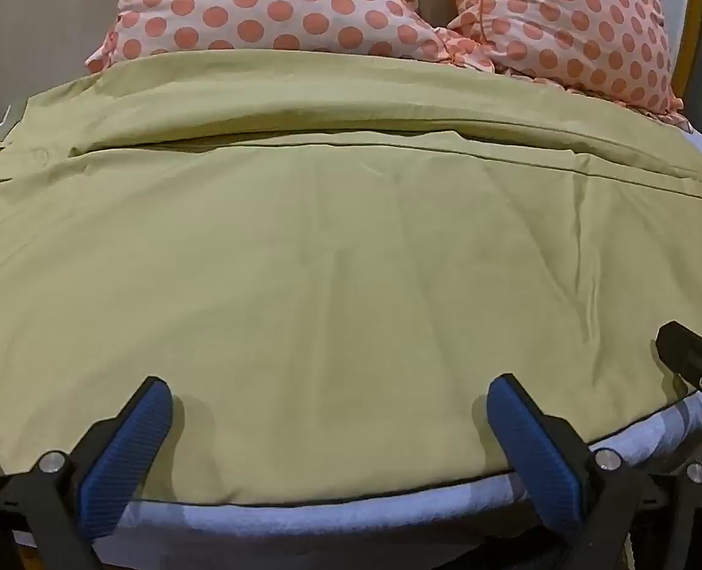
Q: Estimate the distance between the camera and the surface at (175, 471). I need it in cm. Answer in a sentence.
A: The surface at (175, 471) has a depth from the camera of 9.2 cm.
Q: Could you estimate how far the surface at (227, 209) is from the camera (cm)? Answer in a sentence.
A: The photo places the surface at (227, 209) at a depth of 17.8 cm.
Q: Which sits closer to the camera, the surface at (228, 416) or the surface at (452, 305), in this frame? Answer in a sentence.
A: Of the two, the surface at (228, 416) and the surface at (452, 305), the one nearest the camera is the surface at (228, 416).
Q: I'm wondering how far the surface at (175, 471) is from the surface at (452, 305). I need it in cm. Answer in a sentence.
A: From the surface at (452, 305) to the surface at (175, 471) it is 11.2 cm.
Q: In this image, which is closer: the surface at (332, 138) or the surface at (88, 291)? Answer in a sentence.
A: When the surface at (332, 138) and the surface at (88, 291) are compared by distance to the camera, the closer is the surface at (88, 291).
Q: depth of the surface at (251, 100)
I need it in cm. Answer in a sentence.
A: The distance between the lens and the surface at (251, 100) is 23.5 cm.
